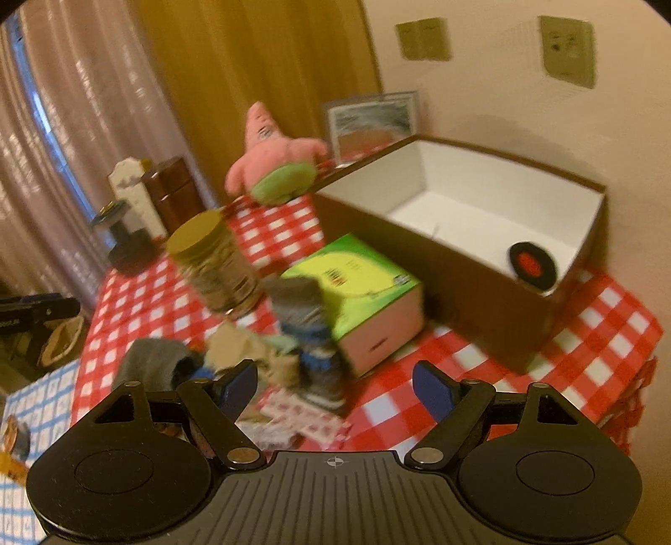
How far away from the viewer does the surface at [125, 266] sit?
The camera is 0.601 m from the surface at [125, 266].

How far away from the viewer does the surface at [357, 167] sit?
The camera is 0.456 m from the surface at [357, 167].

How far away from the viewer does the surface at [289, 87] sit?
The camera is 0.643 m from the surface at [289, 87].

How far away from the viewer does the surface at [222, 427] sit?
The camera is 0.068 m from the surface at [222, 427].

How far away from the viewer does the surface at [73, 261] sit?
The camera is 1.391 m from the surface at [73, 261].

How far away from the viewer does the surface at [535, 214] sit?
The camera is 0.395 m from the surface at [535, 214].

